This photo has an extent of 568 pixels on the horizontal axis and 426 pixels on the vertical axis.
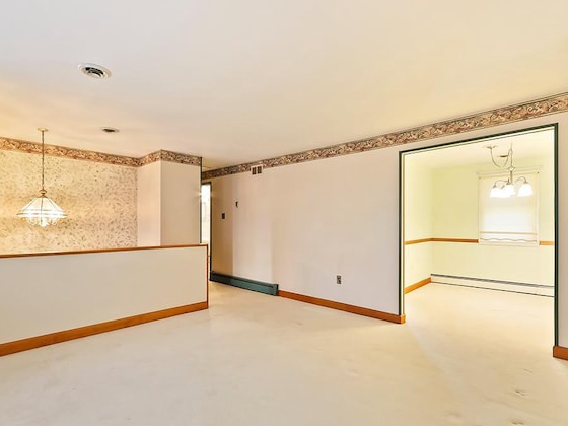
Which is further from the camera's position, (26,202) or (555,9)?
(26,202)

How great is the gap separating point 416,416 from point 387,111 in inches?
106

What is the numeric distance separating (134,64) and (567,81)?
3488mm

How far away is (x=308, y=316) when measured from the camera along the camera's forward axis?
13.1ft

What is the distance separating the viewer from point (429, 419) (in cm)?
189

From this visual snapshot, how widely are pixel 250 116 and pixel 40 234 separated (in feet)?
12.1

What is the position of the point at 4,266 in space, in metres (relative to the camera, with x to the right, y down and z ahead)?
(-2.72, 0.52, 2.72)

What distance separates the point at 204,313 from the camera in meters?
4.05

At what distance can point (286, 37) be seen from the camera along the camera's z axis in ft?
6.13

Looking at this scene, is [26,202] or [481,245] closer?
[26,202]

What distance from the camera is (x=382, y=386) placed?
2264 millimetres

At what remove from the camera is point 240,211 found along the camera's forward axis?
5.77 meters

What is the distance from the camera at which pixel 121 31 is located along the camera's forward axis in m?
1.78

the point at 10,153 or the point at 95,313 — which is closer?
the point at 95,313

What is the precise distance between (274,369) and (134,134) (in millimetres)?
3379

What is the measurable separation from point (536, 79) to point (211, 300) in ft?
15.4

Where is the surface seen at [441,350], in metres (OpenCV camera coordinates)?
(1.58, 1.39, 2.98)

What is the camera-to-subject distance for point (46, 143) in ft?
13.9

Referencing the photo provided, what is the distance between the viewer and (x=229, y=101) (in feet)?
9.31

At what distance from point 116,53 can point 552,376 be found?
4.21 meters

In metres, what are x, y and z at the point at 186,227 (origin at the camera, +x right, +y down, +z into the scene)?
(-1.71, 0.26, 5.03)

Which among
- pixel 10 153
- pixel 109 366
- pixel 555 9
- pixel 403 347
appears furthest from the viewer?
pixel 10 153

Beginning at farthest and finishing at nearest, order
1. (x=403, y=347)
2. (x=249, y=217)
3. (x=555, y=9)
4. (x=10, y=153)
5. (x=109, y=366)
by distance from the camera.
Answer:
(x=249, y=217)
(x=10, y=153)
(x=403, y=347)
(x=109, y=366)
(x=555, y=9)
